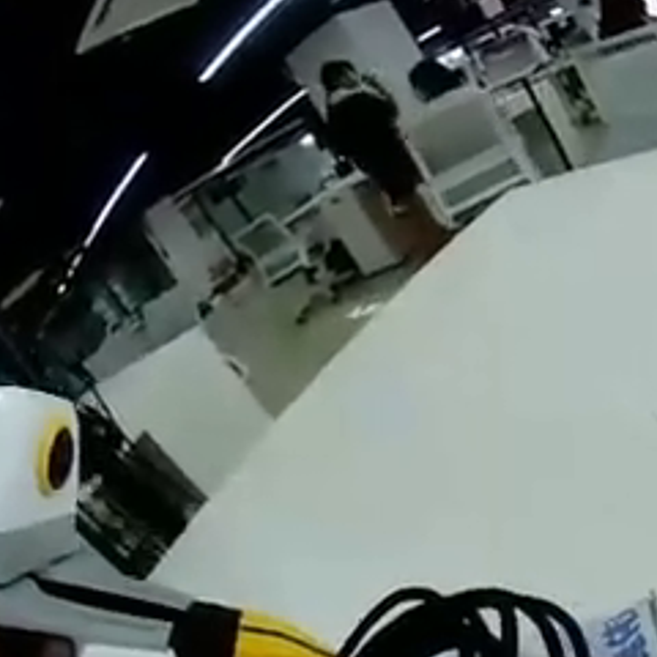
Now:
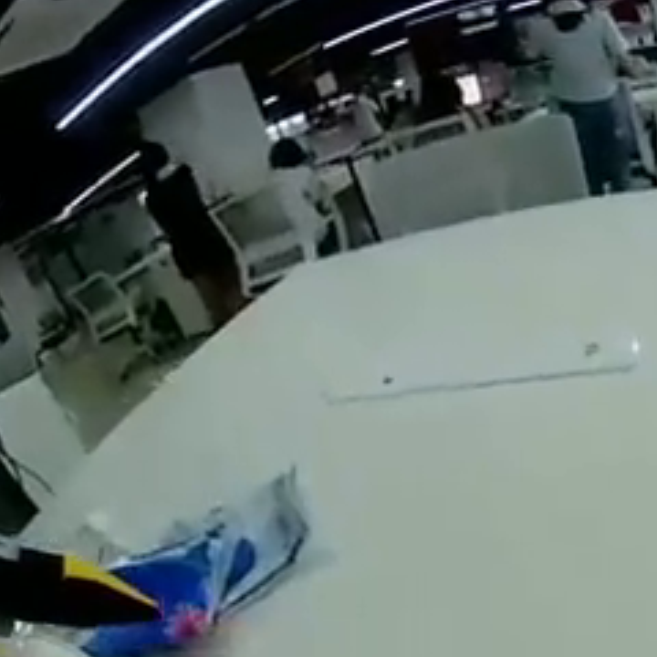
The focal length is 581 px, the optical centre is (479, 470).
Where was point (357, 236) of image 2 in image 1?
[544, 163]
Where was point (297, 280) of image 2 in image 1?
[513, 206]
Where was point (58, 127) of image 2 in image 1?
[201, 79]
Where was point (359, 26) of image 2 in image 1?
out of view
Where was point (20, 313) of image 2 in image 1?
[186, 261]
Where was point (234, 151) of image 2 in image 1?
[398, 85]
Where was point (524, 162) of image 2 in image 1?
out of view
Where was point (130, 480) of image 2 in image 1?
[301, 518]
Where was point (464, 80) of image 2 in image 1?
out of view
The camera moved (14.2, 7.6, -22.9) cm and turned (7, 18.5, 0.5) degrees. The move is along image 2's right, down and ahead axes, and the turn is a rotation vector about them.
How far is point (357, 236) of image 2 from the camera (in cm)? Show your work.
Same point in image 1: (544, 163)
Lens distortion: too large to triangulate
Depth by eye ≈ 342.4 cm
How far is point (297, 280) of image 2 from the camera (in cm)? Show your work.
Same point in image 1: (513, 206)
Lens distortion: too large to triangulate
Depth by eye ≈ 107.0 cm
